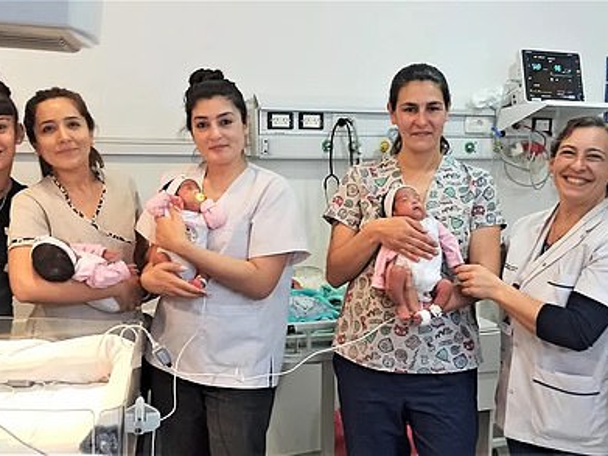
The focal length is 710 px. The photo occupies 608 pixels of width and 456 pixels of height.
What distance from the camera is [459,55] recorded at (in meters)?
2.97

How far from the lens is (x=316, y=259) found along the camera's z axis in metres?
2.88

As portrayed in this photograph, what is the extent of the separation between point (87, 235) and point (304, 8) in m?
1.45

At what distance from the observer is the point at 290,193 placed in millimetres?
1733

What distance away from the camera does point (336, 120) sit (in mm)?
2782

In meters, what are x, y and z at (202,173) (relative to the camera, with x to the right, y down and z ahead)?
(-0.25, -0.14, 1.77)

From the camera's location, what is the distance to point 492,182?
1.71 meters

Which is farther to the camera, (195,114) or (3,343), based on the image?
(195,114)

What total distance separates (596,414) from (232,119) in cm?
104

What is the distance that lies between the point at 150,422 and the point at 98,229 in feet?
2.25

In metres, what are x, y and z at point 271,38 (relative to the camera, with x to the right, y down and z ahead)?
(-0.13, -0.73, 2.75)

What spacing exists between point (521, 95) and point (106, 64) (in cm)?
160

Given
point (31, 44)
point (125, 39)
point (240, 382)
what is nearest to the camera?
point (31, 44)

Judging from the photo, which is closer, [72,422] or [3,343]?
[72,422]

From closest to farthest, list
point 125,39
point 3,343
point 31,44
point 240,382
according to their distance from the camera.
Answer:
1. point 31,44
2. point 3,343
3. point 240,382
4. point 125,39

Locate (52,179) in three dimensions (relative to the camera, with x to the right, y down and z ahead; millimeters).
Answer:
(-626, -120, 1790)

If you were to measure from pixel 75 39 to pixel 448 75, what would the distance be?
2233mm

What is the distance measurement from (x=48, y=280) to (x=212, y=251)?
369 millimetres

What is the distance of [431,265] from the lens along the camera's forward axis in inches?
62.8

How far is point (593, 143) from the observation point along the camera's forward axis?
1.53 metres

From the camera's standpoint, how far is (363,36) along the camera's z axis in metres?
2.85

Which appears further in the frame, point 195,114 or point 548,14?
point 548,14

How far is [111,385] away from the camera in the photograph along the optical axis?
125 cm
